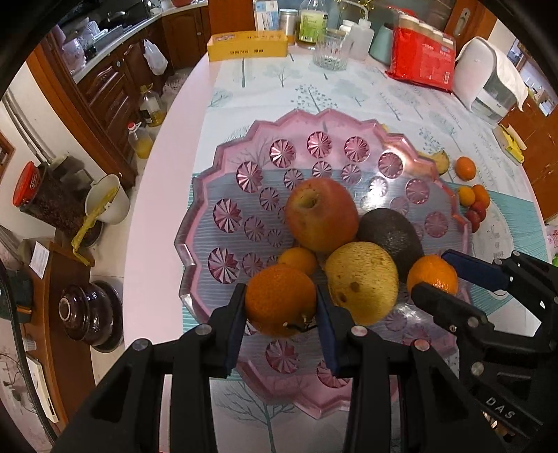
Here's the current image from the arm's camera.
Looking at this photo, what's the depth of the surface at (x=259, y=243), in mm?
Approximately 196 mm
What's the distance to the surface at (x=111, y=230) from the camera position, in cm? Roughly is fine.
Approximately 96 cm
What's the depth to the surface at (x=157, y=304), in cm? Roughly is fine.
Approximately 19 cm
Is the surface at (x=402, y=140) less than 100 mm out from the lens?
No
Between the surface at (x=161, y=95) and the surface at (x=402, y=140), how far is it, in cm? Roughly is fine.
Approximately 188 cm
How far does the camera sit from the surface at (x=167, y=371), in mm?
Approximately 63 mm
